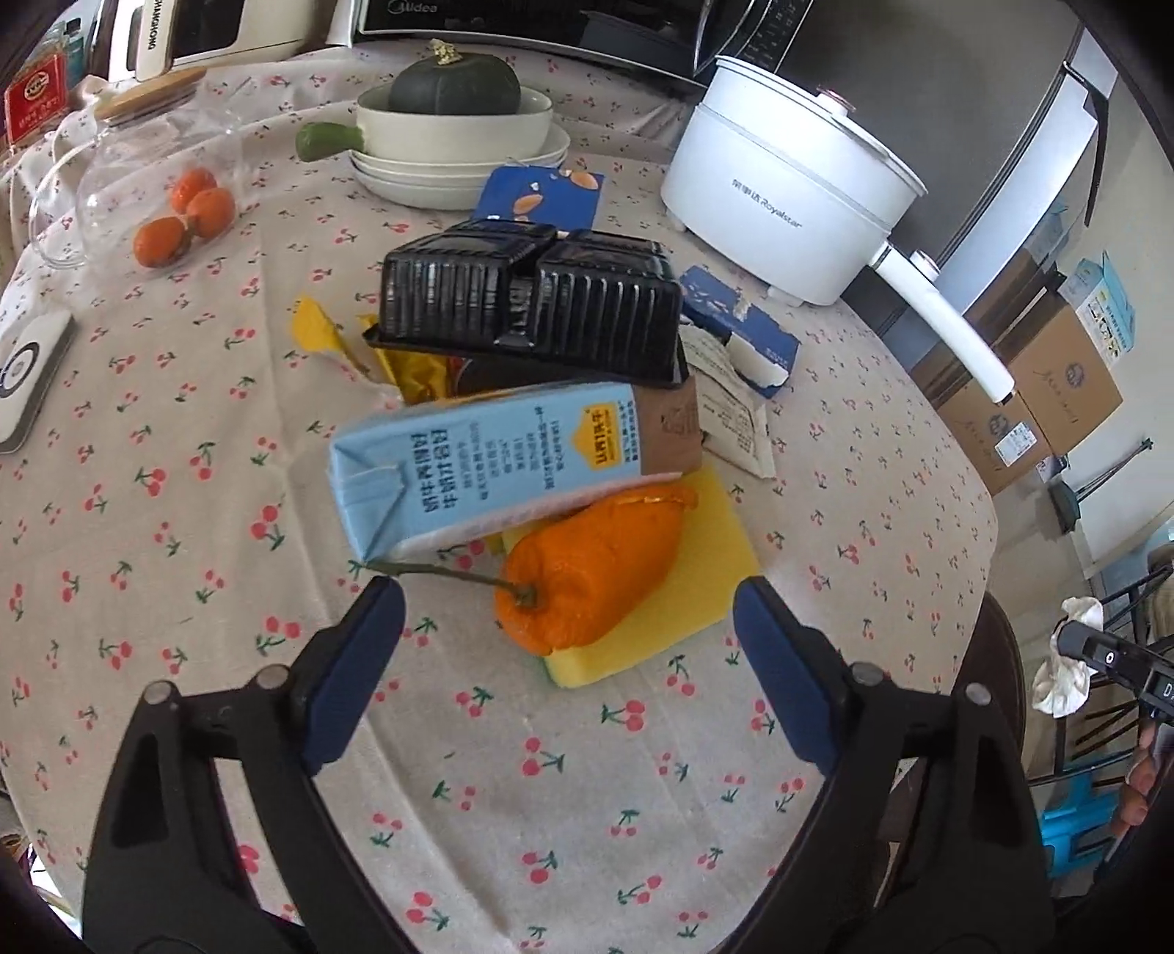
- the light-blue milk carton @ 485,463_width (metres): 0.035
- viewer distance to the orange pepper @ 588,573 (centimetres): 11.8
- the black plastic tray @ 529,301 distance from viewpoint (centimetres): 12.8
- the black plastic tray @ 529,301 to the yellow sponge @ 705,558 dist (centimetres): 10.6
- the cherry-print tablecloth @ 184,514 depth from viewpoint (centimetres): 13.0
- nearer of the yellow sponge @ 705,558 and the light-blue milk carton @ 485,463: light-blue milk carton
